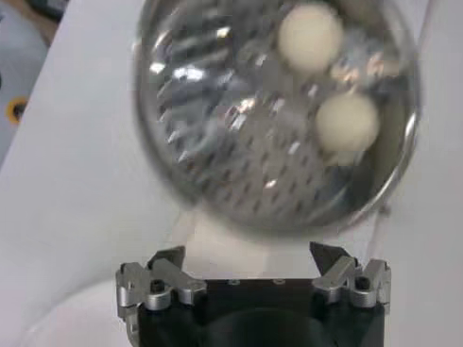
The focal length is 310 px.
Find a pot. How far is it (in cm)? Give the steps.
Pixel: (261, 178)
Opposite edges: (138, 116), (419, 116)
Size in the image = 419 - 138 = 281 px
Physical size ~ 28.8 cm
Distance from the camera = focal length * physical size / size in the image = 310 * 28.8 / 281 = 31.8 cm
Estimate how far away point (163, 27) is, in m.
0.32
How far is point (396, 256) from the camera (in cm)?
56.1
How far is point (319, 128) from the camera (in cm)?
35.3
